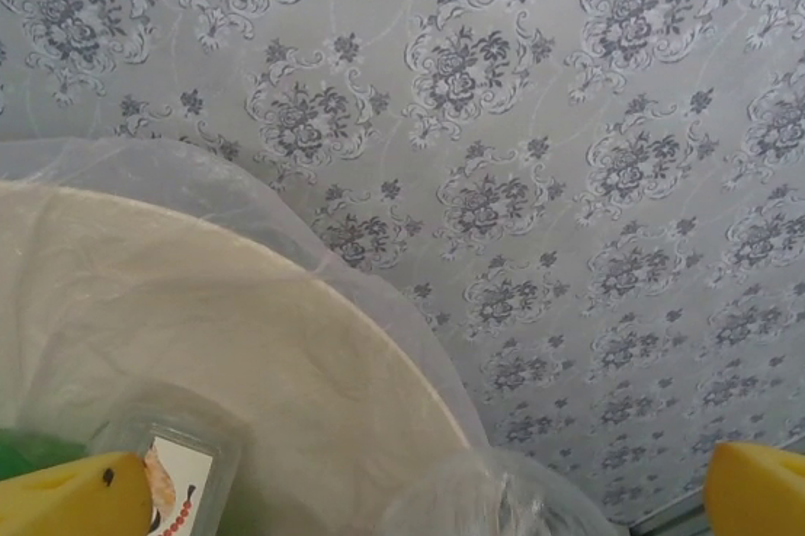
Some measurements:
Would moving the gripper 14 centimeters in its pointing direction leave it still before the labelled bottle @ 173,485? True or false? False.
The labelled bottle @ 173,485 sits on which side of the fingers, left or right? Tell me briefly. Easy: left.
